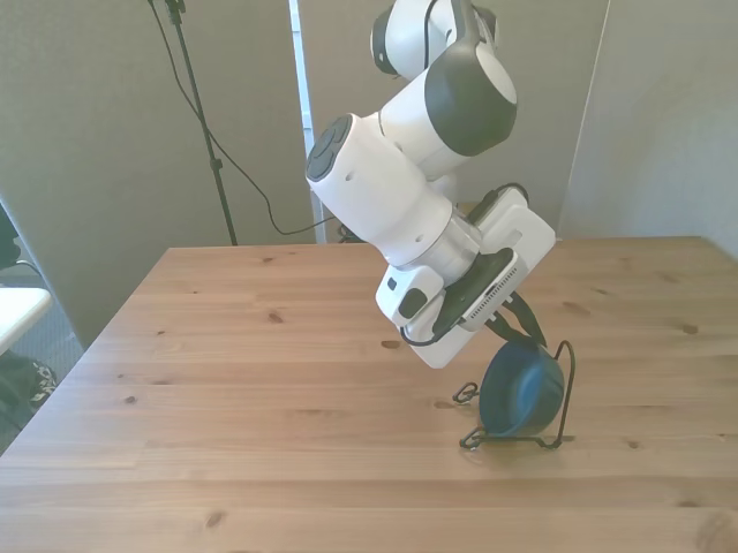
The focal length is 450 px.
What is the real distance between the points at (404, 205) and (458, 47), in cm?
15.2
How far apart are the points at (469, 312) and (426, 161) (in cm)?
16.7
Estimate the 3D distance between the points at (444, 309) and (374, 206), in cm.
14.9
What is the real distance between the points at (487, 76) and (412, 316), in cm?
23.5
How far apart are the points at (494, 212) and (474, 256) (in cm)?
5.2
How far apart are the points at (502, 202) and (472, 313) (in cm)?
12.3
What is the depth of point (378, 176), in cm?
39.5
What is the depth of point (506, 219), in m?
0.466
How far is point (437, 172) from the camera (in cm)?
46.5
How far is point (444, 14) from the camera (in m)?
0.507
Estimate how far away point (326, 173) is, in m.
0.396
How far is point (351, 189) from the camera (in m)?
0.396
